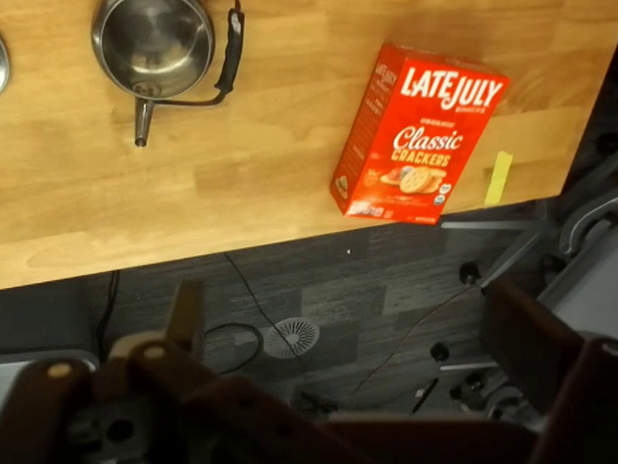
In this image, is point (334, 215) over 200 cm away from the camera? (Y/N)

N.

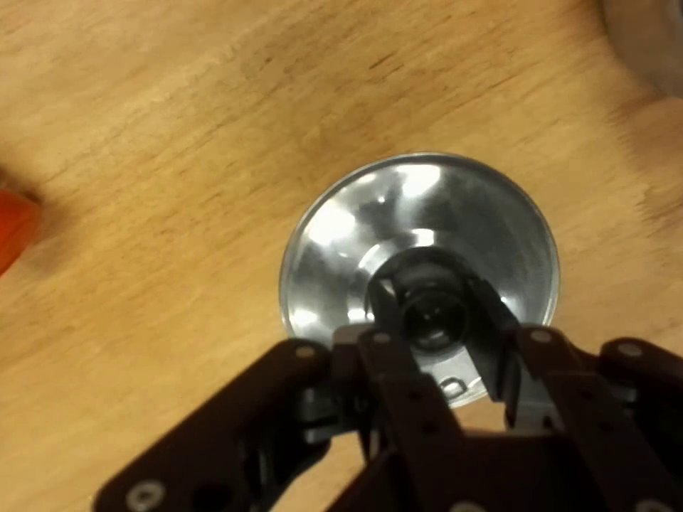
In this image, is point (215, 104) over 40 cm away from the camera? (Y/N)

N.

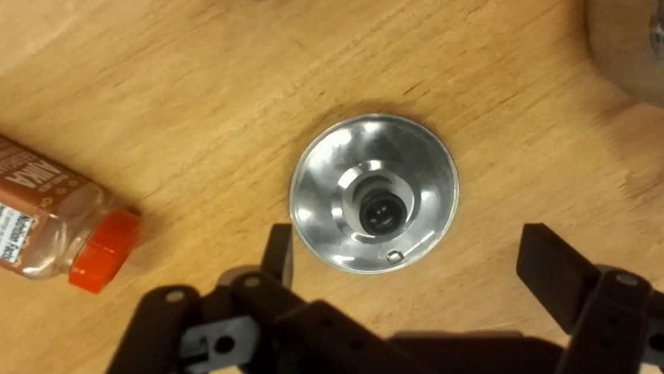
In this image, is point (251, 161) over 15 cm away from the camera? (Y/N)

Y.

